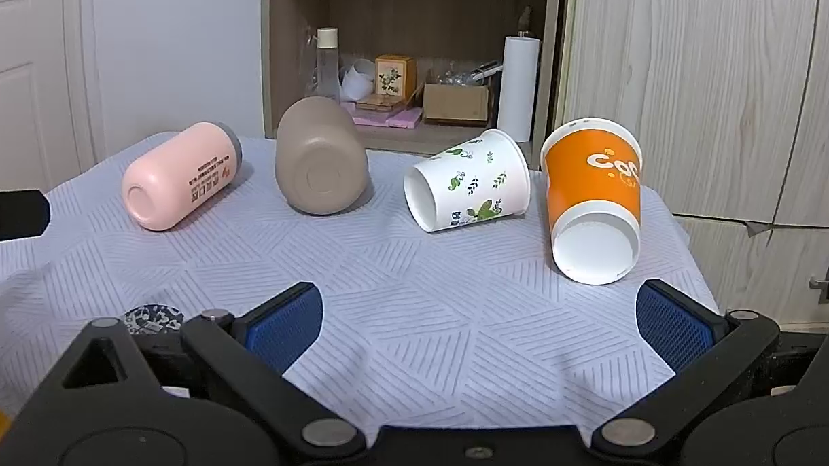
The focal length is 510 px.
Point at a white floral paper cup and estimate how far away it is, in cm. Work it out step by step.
Location: (478, 181)
Opposite edges: (404, 191), (527, 167)
Span in pixels = sqrt((527 - 404)^2 + (191 - 167)^2) = 125 px
True span ≈ 10.0 cm
Distance from the camera = focal length * true span / span in pixels = 510 * 10.0 / 125 = 40.8 cm
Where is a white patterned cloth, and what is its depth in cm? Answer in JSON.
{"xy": [459, 328], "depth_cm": 28.8}
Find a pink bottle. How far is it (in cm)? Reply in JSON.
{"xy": [187, 168], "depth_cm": 35.3}
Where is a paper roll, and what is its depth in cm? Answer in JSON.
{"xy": [519, 55], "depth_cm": 83.8}
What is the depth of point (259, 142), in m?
0.550
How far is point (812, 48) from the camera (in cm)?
64.7
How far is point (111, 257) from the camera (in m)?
0.301
